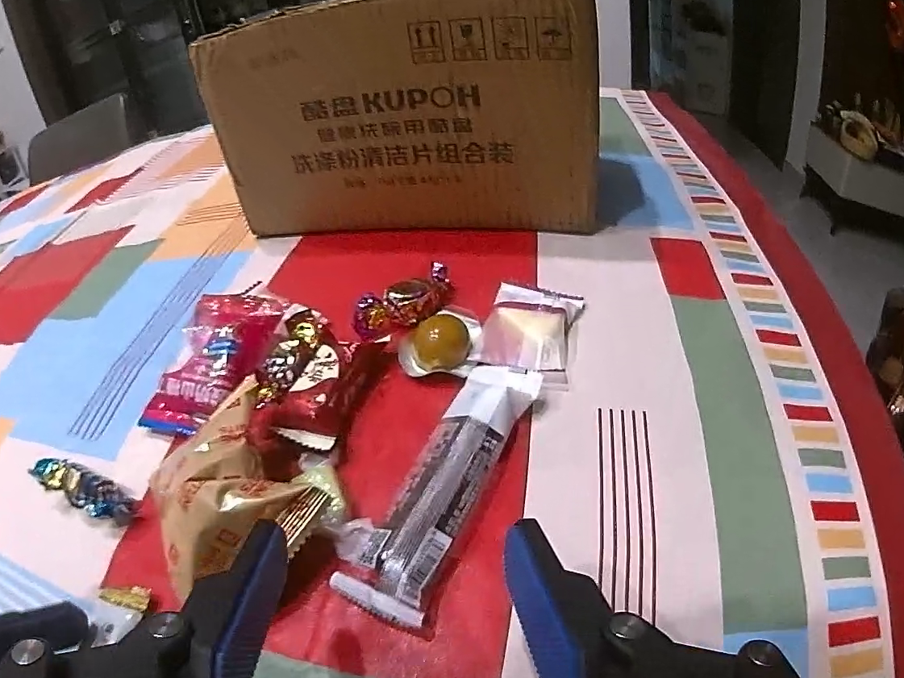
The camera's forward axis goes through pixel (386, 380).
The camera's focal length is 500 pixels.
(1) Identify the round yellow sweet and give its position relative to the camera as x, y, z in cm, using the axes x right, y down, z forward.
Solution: (1.9, -2.2, 21.4)
